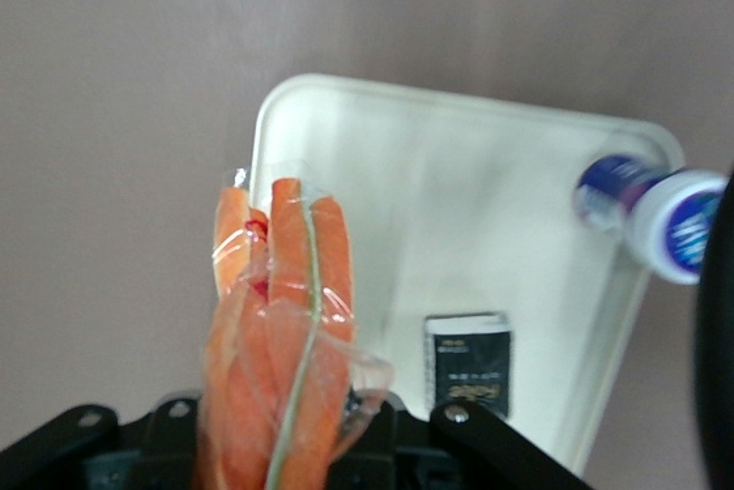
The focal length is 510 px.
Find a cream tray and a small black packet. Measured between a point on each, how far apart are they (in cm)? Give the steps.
Cream tray: pixel (473, 205), depth ≈ 33.4 cm
Small black packet: pixel (469, 365), depth ≈ 33.4 cm
Gap across the image ≈ 10.6 cm
Depth gap = 33.4 - 33.4 = 0.0 cm
Distance = √(gap across the image² + depth gap²) = √(10.6² + 0.0²) = 10.6 cm
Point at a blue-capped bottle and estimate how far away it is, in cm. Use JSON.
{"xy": [656, 217], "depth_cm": 24.6}
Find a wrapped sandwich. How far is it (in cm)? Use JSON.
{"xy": [280, 362], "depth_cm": 11.3}
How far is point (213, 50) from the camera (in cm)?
31.0
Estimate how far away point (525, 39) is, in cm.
30.8
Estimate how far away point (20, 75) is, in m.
0.314
